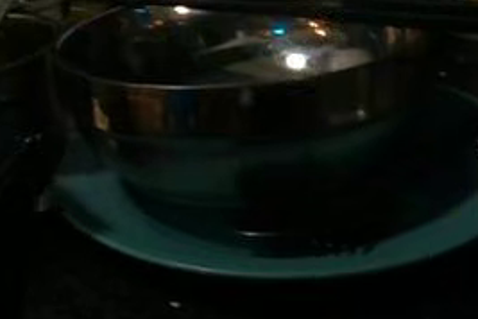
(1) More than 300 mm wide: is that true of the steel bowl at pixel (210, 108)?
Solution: No.
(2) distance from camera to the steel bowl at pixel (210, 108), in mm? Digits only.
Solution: 268
